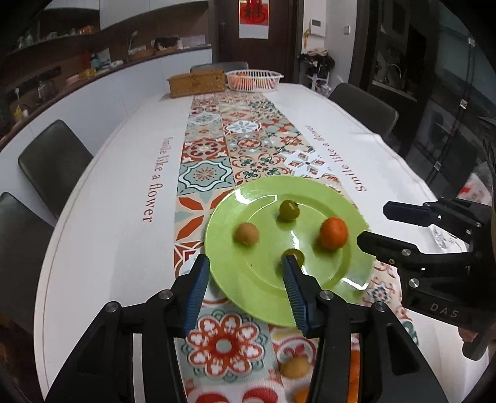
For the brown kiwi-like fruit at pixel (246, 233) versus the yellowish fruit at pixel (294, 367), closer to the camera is the yellowish fruit.
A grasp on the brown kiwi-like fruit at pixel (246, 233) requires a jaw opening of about 3.0 cm.
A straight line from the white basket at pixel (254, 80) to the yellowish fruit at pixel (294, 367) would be 88.2 cm long.
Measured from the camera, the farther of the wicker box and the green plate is the wicker box.
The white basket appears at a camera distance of 66.9 cm.
